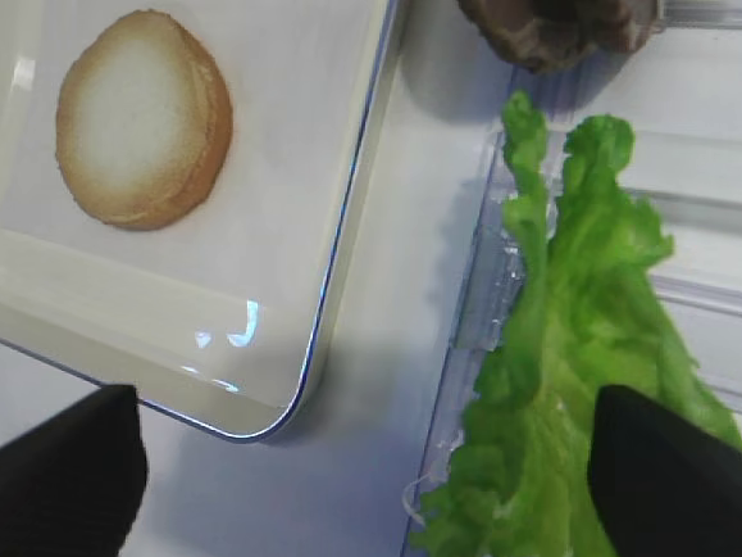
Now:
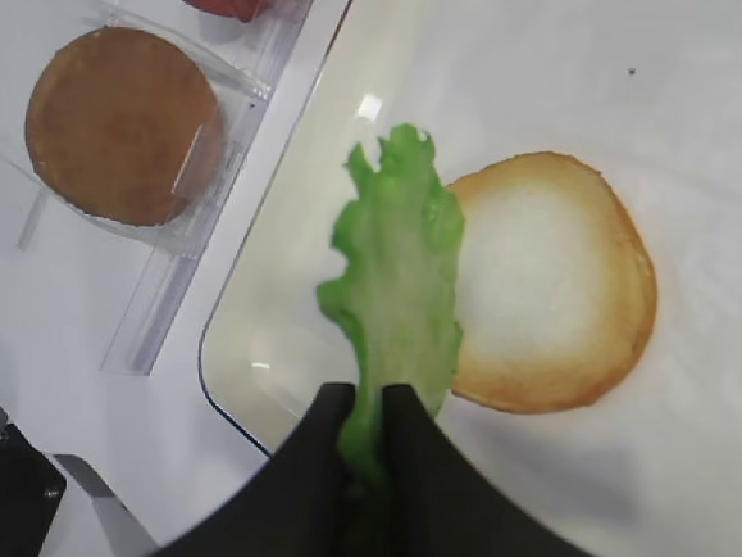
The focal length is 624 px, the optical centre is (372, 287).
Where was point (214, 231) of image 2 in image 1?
out of view
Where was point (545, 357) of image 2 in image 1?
[156, 167]
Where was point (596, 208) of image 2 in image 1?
[169, 42]
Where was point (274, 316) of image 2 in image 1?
out of view
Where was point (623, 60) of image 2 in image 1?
out of view
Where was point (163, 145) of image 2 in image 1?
out of view
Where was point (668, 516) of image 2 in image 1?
[264, 262]
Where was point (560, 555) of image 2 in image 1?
on the gripper
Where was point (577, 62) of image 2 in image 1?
out of view
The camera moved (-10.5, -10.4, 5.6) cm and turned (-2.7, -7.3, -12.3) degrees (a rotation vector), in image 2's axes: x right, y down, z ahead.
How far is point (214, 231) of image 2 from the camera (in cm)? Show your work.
Same point in image 1: out of view, so can't triangulate
Depth by eye: about 35.2 cm
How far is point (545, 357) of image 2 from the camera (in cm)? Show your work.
Same point in image 1: (156, 167)
Lens distortion: small
Without the rotation = (156, 167) rotated by (2.7, 7.3, 12.3) degrees = (272, 107)
Shift in x = 272 - 545 = -273 px
Pixels from centre = 272 - 372 = -100 px
Depth = (focal length * move right - pixels from centre * move ahead) / shift = (624 * (-10.5) - (-100) * 5.6) / (-273) = (-6552 - (-560)) / (-273) = -5992 / (-273) = 21.9 cm
